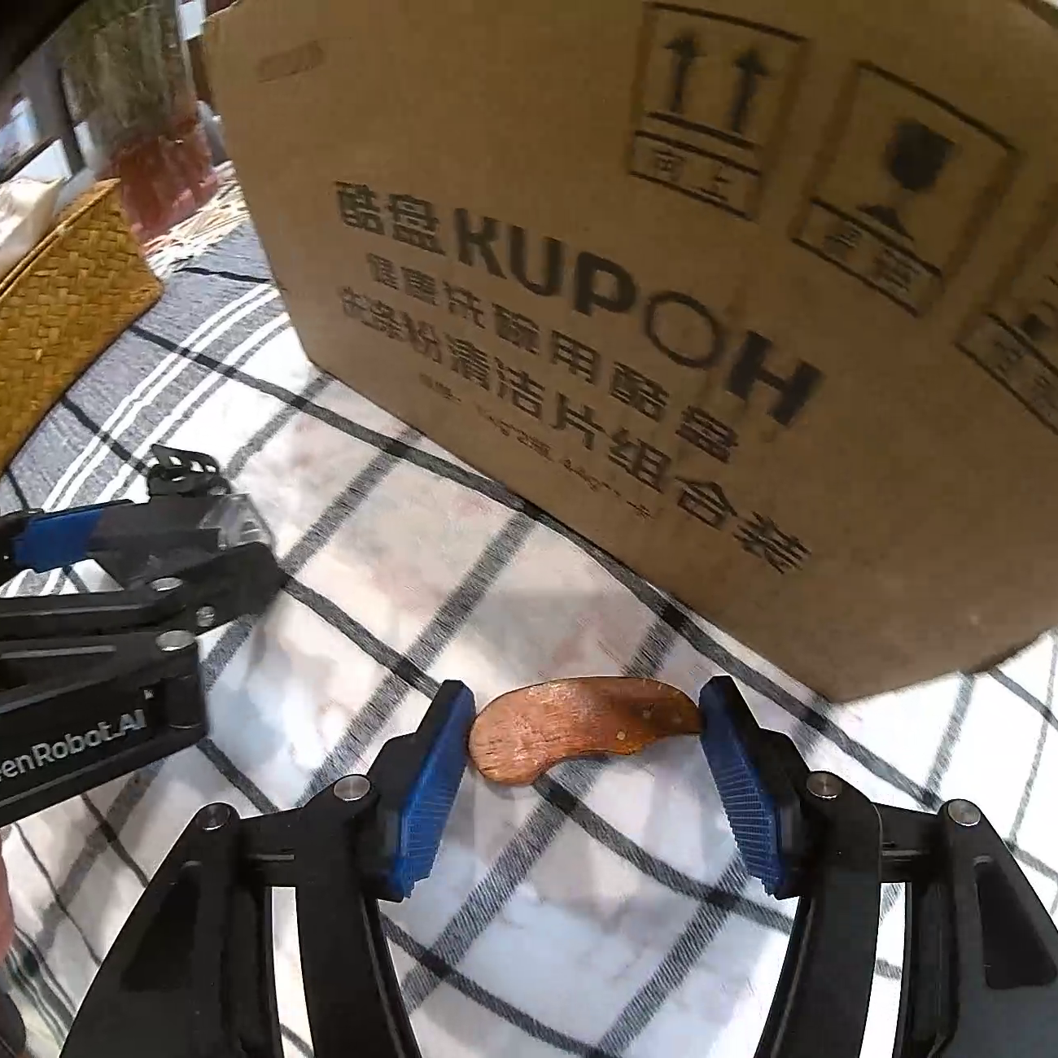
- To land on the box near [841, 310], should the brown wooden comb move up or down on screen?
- Up.
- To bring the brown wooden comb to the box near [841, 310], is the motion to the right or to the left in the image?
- Right.
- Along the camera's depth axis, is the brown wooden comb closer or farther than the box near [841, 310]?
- Farther.
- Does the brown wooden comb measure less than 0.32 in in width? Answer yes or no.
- No.
